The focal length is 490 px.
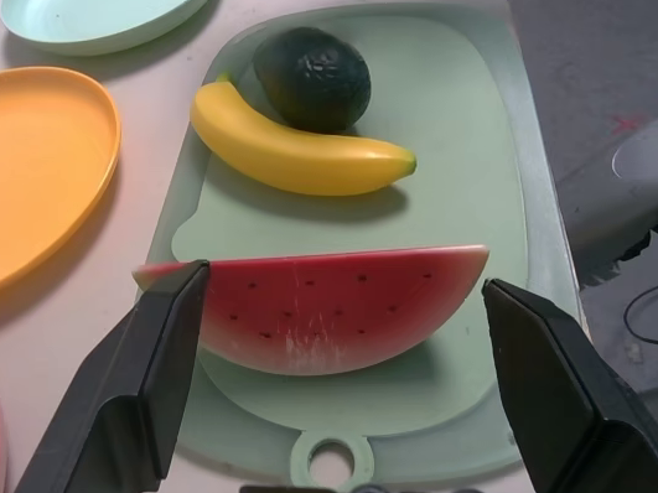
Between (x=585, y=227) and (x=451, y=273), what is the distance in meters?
0.380

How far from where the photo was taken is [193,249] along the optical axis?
244 mm

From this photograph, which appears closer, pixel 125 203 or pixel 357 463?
pixel 357 463

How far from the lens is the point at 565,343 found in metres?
0.094

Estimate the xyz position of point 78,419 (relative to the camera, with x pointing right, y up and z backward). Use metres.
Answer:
(-0.038, -0.026, -0.071)

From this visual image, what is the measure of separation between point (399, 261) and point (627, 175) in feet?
1.262

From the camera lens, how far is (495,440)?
0.580 feet

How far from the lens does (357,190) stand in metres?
0.246

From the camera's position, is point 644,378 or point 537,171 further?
point 644,378

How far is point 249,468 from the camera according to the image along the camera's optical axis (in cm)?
18.0

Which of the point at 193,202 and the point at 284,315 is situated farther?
the point at 193,202

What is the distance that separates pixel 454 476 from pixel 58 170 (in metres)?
0.271

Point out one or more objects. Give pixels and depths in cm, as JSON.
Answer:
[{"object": "watermelon wedge", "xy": [319, 310], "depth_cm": 16.9}]

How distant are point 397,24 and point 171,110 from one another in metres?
0.161

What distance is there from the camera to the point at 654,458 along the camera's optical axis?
0.073 m

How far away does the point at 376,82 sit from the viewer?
11.91 inches

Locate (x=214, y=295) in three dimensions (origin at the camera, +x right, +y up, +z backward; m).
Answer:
(-0.039, -0.017, -0.164)

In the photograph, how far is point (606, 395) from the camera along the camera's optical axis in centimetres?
8.2
